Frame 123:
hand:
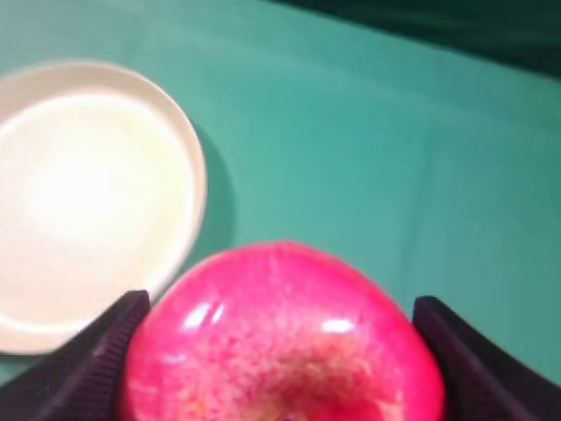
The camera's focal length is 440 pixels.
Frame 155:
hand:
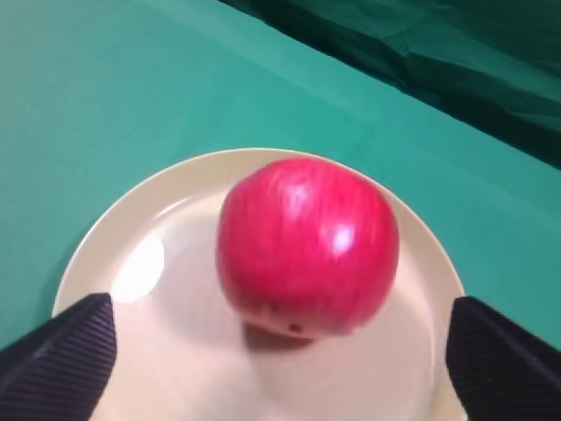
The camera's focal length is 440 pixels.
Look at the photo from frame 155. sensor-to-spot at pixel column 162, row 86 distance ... 312 mm
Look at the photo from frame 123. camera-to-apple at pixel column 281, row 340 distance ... 83 mm
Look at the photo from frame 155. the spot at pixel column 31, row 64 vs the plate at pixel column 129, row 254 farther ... The spot at pixel column 31, row 64
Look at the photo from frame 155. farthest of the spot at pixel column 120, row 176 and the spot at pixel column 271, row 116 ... The spot at pixel column 271, row 116
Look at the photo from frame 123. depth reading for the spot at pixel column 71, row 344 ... 89 mm
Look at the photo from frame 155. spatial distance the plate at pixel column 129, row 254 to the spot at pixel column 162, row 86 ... 140 mm
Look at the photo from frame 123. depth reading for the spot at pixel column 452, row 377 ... 93 mm
